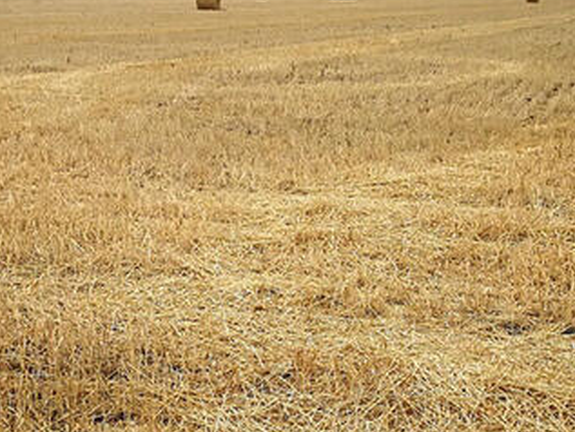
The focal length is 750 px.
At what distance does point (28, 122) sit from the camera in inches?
429

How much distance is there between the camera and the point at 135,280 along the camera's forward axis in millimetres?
5282

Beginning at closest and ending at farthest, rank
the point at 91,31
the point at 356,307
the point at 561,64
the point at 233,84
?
the point at 356,307, the point at 233,84, the point at 561,64, the point at 91,31

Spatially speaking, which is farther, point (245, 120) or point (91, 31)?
point (91, 31)

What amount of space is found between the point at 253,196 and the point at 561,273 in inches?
121

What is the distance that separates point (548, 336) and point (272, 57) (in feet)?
53.7

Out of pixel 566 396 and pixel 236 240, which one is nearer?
pixel 566 396

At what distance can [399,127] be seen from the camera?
10789 mm

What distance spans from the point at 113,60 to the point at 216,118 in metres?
9.67

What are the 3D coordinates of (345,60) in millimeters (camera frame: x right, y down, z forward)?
(1501, -4045, 19198)

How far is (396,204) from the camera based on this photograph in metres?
7.17

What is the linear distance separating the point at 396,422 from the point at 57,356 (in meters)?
1.79

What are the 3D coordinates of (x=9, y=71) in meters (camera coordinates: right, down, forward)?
(-6.68, -3.46, 17.46)

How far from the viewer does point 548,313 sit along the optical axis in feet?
15.8

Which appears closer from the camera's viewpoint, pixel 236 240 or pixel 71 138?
pixel 236 240

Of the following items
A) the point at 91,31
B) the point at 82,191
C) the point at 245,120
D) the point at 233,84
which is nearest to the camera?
the point at 82,191

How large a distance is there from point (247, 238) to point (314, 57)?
47.4 feet

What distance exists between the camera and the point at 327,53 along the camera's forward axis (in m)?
20.8

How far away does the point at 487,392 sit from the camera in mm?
3875

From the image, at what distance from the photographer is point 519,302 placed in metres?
4.98

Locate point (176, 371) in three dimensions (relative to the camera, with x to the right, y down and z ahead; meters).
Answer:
(-0.59, 0.82, 4.06)

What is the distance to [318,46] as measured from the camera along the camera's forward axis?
75.0 feet

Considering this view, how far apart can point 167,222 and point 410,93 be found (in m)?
8.62
